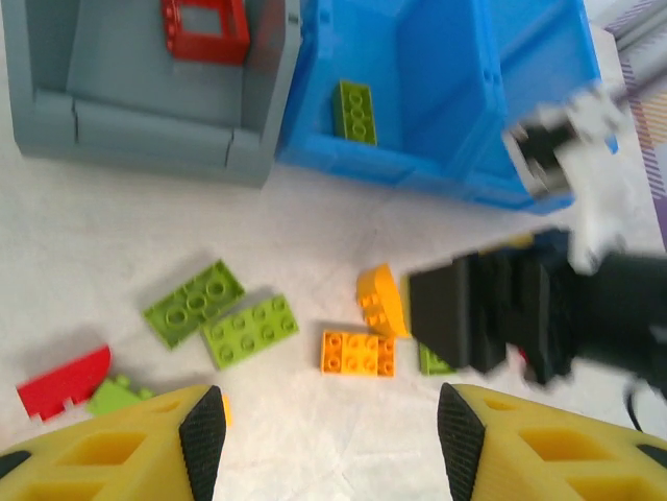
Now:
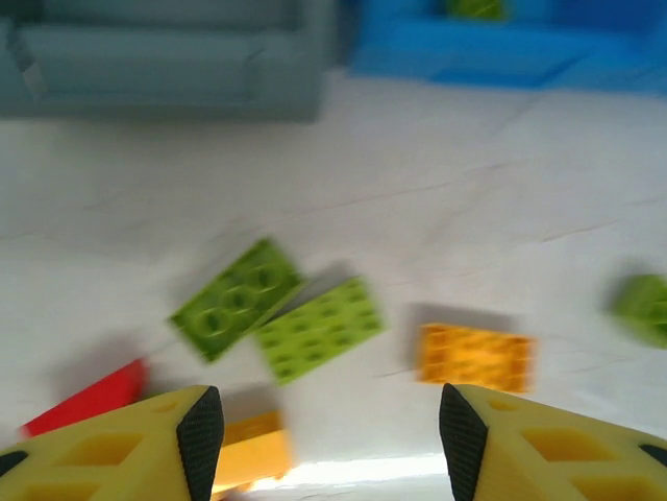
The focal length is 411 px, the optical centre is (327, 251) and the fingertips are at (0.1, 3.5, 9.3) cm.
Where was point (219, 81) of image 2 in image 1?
[205, 155]
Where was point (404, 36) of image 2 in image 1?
[315, 143]
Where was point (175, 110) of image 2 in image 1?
[169, 167]
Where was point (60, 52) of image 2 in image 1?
[100, 121]
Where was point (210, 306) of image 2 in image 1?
[175, 305]
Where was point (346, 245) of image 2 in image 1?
[272, 274]
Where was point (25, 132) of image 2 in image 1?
[33, 167]
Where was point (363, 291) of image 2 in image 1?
[285, 303]
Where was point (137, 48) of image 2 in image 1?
[153, 126]
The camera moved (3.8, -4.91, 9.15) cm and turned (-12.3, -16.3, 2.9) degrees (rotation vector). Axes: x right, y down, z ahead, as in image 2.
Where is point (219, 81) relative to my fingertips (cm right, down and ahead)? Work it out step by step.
Match in image 1: (205, 155)
Lens distortion: small
Without the rotation = (205, 155) rotated by (12.3, 16.3, -2.9) degrees = (314, 66)
Shift in x = 314 - 219 = 95 px
Pixels from centre = 314 - 327 = -13 px
Depth = (focal length · move right - pixels from centre · move ahead) / shift = (411 · 3.8 - (-13) · 9.15) / 95 = (1561.8 - (-118.95)) / 95 = 1680.75 / 95 = 17.7 cm
Right of the camera = (x - centre x) · depth / focal length = (219 - 327) · 17.7 / 411 = -4.7 cm
Down from the camera = (y - centre y) · depth / focal length = (81 - 251) · 17.7 / 411 = -7.3 cm
Offset = (right, down, depth) - fingertips = (-4.7, -7.3, 17.7) - (0.1, 3.5, 9.3) = (-4.8, -10.8, 8.4) cm
Between the fingers? no
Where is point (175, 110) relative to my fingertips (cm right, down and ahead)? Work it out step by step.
Match in image 1: (169, 167)
Lens distortion: small
Without the rotation = (169, 167) rotated by (12.3, 16.3, -2.9) degrees = (281, 84)
Shift in x = 281 - 175 = 106 px
Pixels from centre = 281 - 327 = -46 px
Depth = (focal length · move right - pixels from centre · move ahead) / shift = (411 · 3.8 - (-46) · 9.15) / 106 = (1561.8 - (-420.9)) / 106 = 1982.7 / 106 = 18.7 cm
Right of the camera = (x - centre x) · depth / focal length = (175 - 327) · 18.7 / 411 = -6.9 cm
Down from the camera = (y - centre y) · depth / focal length = (110 - 251) · 18.7 / 411 = -6.4 cm
Offset = (right, down, depth) - fingertips = (-6.9, -6.4, 18.7) - (0.1, 3.5, 9.3) = (-7.0, -9.9, 9.4) cm
Between the fingers? no
